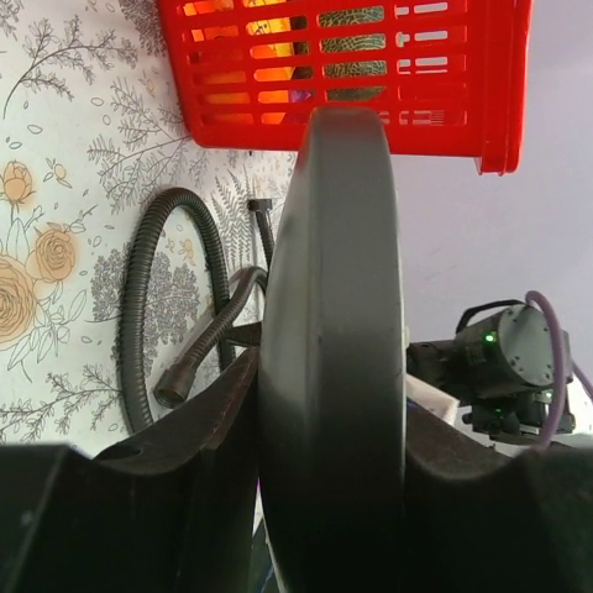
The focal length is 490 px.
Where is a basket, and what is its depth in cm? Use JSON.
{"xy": [439, 67], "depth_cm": 30.0}
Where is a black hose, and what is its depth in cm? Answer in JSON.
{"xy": [172, 198], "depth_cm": 34.4}
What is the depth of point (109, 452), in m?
0.07
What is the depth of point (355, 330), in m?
0.07
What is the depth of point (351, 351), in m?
0.07
